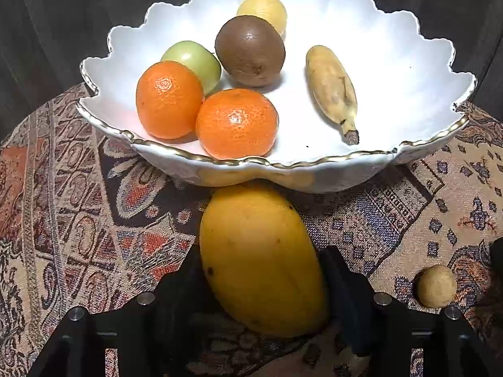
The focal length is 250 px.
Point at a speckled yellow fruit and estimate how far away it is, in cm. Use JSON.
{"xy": [258, 254], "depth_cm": 9.4}
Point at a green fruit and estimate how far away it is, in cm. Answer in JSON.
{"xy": [192, 55], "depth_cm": 15.3}
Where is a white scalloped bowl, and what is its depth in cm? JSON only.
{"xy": [408, 90], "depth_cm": 16.7}
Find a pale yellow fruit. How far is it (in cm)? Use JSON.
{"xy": [267, 7], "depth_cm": 20.2}
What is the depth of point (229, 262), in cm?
9.5
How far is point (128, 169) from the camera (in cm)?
15.8
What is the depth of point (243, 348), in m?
0.10
